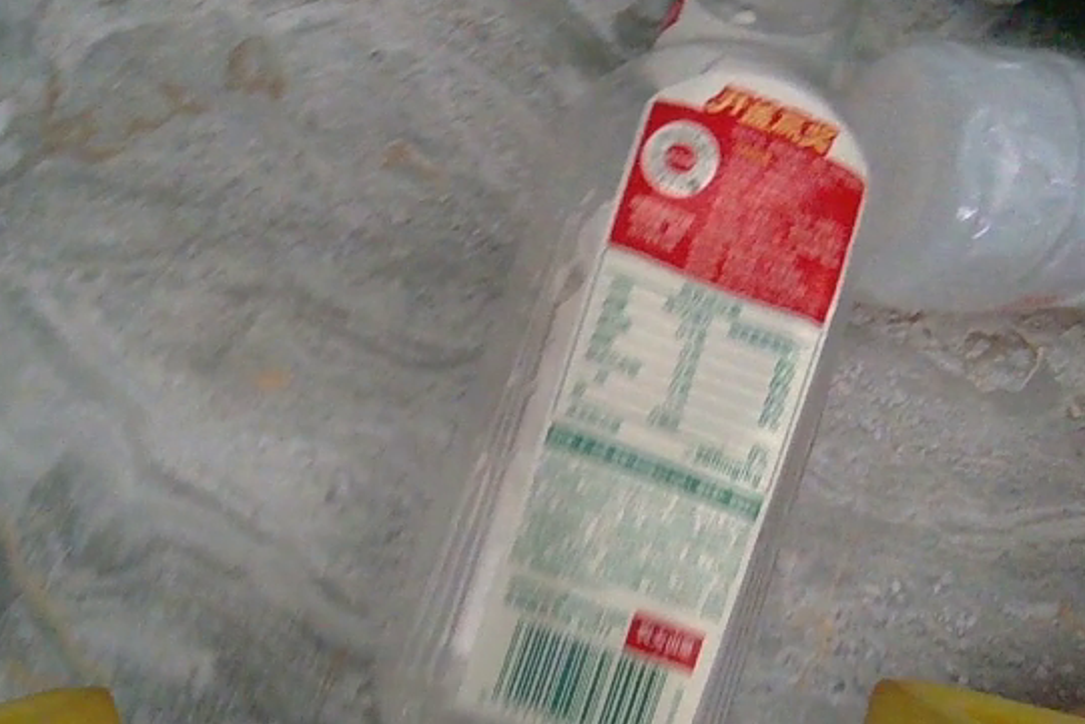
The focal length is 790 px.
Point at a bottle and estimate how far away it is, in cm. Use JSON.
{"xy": [985, 139], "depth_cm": 14.4}
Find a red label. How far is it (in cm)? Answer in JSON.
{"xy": [737, 199], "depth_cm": 13.4}
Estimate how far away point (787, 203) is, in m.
0.135
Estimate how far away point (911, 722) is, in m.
0.083
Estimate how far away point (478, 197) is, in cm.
19.1
